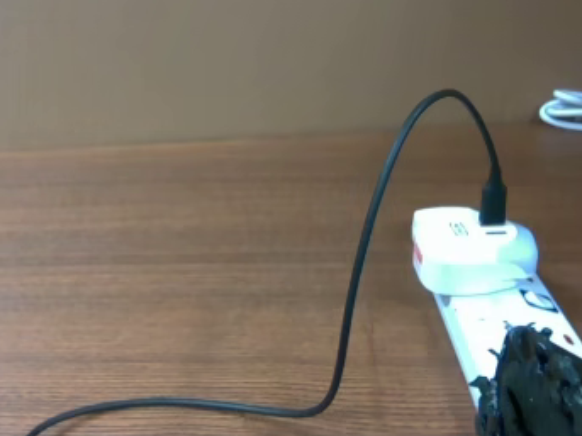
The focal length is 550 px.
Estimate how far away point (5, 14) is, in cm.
58.9
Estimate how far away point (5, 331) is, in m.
0.371
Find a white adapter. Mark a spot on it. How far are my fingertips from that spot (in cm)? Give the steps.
Where the fingertips would meet: pixel (231, 353), depth ≈ 9.5 cm
White adapter: pixel (477, 262), depth ≈ 32.5 cm
Forward = object depth - fingertip depth = 32.5 - 9.5 = 23.0 cm
Right of the fingertips ≈ 14.5 cm
Down from the fingertips ≈ 3.1 cm
Distance = √(forward² + right² + down²) = √(23.0² + 14.5² + 3.1²) = 27.4 cm
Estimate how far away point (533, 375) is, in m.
0.083
